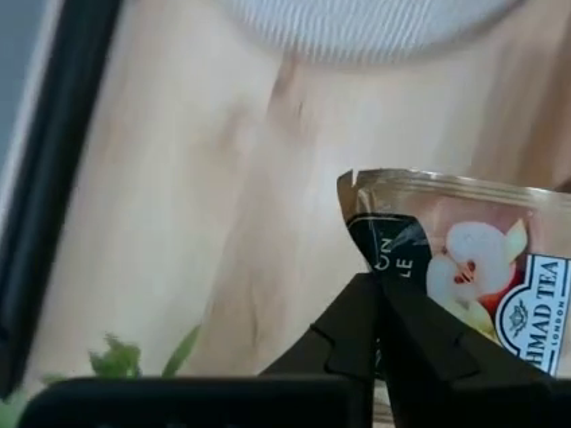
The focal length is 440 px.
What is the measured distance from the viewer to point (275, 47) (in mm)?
220

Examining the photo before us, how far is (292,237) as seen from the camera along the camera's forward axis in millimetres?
221

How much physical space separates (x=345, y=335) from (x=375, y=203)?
0.123 feet

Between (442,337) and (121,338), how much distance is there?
220mm

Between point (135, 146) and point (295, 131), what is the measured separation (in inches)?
3.47

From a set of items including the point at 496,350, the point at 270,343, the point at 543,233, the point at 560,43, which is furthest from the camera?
the point at 270,343

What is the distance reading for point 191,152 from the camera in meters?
0.235

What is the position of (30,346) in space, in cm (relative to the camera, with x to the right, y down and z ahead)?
(-14.3, 7.5, 26.3)

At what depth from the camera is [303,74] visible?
0.713 feet

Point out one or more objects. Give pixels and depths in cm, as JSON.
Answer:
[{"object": "pale tea sachet", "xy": [497, 281], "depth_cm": 9.7}]

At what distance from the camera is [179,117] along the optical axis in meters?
0.236

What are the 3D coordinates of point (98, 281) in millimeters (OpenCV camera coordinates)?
(-101, 37, 253)

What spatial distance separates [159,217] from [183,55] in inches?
3.36

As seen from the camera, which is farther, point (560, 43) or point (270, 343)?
point (270, 343)

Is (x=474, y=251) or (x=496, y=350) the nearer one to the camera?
(x=496, y=350)

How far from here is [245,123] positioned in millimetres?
226

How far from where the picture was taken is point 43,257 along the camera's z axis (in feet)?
0.834

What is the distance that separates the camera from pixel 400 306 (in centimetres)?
8.2
